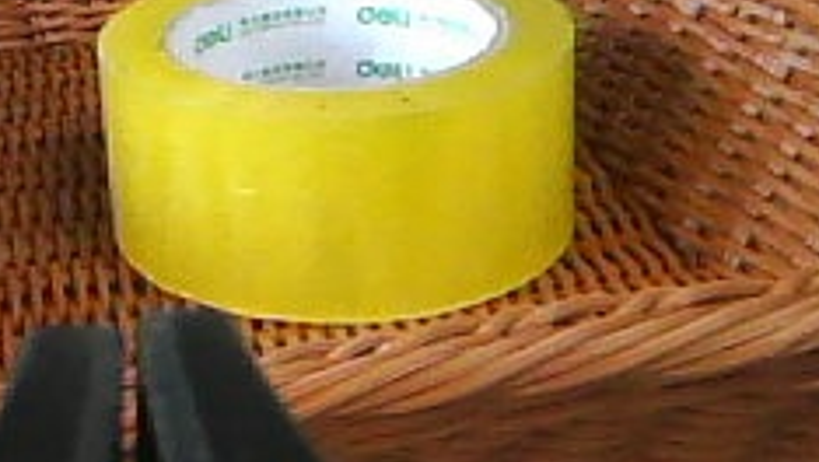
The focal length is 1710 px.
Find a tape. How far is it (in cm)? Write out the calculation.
Location: (341, 134)
Edges: (106, 141), (575, 141)
Apparent size = 575 - 106 = 469 px
Actual size ≈ 10.5 cm
Depth = focal length * actual size / apparent size = 1710 * 10.5 / 469 = 38.3 cm
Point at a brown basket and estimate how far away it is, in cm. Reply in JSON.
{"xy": [719, 397], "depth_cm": 26.0}
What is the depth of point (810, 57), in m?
0.37
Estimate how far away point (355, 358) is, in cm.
24.7
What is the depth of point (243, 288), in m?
0.37
